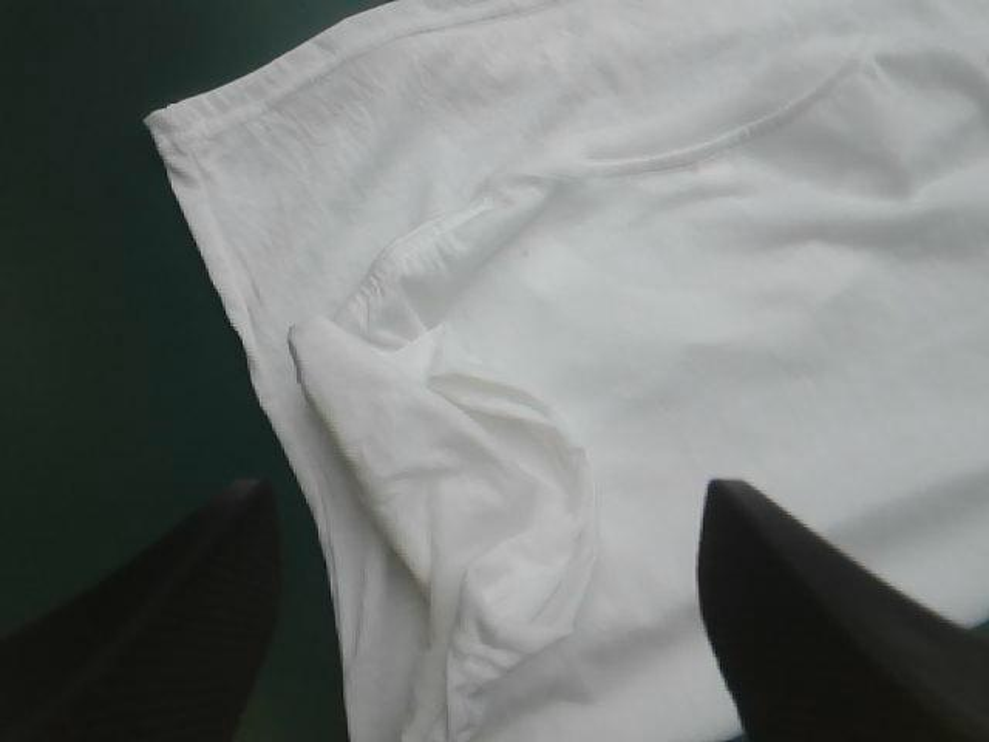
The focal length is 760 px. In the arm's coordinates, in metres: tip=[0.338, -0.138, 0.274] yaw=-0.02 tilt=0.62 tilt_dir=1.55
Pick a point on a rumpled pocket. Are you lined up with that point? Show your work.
Rumpled pocket: pixel (465, 512)
Going straight down, the gripper lands at: (496, 534)
Error right in the image ≈ -0.010 m
Error up in the image ≈ 0.008 m
Image right, in the arm's axes = (cos(yaw), sin(yaw)) = (cos(-0.02), sin(-0.02)) = (1.000, -0.020)
Image up, in the arm's axes = (-sin(yaw), cos(yaw)) = (0.020, 1.000)
Move = error right × image right + error up × image up = -0.010 × (1.000, -0.020) + 0.008 × (0.020, 1.000) = (-0.010, 0.008) m
Target = tip + move = (0.338, -0.138) + (-0.010, 0.008) = (0.328, -0.130) m
Length of the move = √((-0.010)² + 0.008²) = 0.013 m
Lined up (within 0.02 m)? 0.013 < 0.02, so yes
